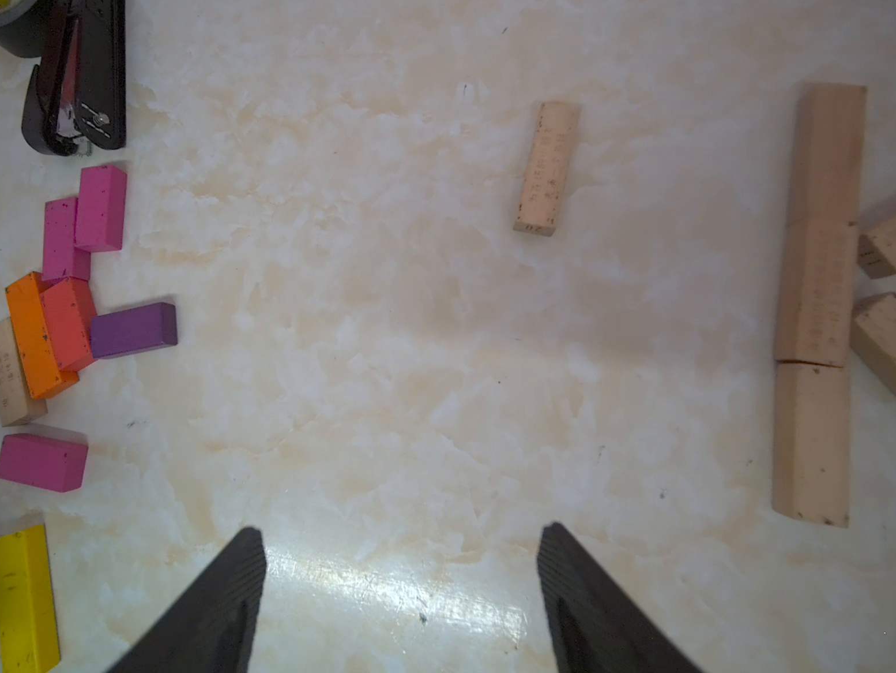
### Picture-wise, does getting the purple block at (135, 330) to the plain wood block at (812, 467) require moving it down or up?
down

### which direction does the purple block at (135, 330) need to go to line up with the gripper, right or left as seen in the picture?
right

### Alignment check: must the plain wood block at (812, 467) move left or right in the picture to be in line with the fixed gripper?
left

